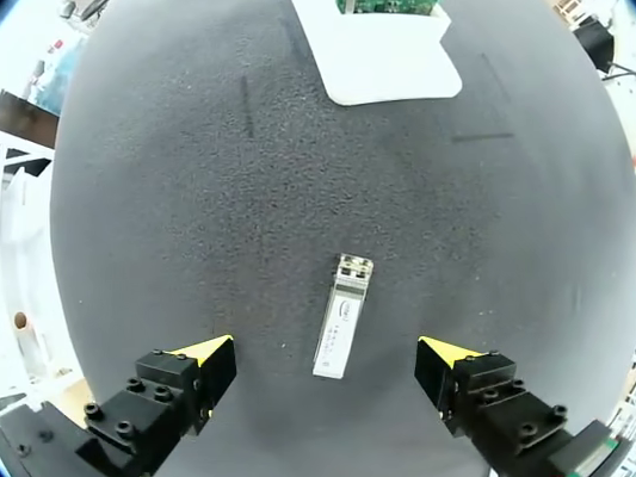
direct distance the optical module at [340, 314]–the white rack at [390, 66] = 13.2 cm
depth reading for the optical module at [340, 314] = 10.4 cm
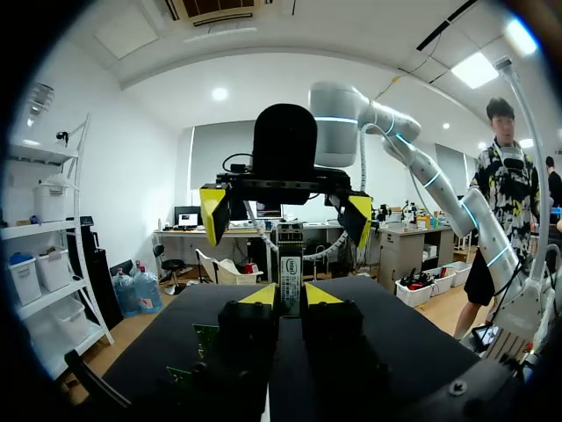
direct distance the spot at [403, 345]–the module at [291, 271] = 35.7 cm
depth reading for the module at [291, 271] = 10.0 cm
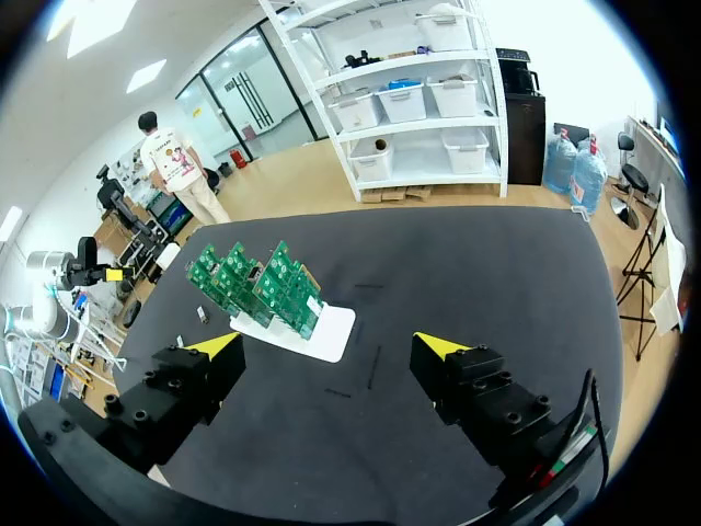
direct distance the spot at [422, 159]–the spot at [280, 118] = 273.8 cm
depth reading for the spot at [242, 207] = 268.4 cm
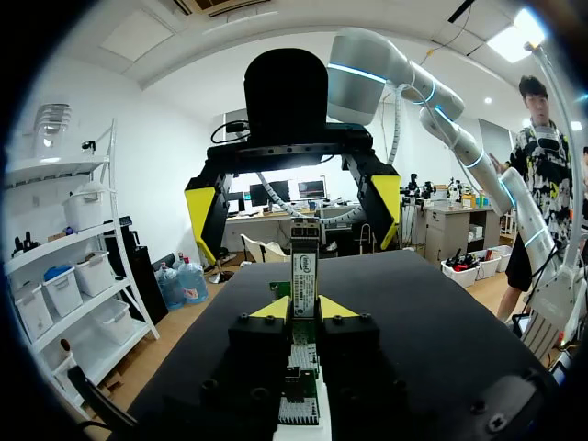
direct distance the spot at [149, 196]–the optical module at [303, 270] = 241.3 cm
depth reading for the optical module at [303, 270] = 9.7 cm
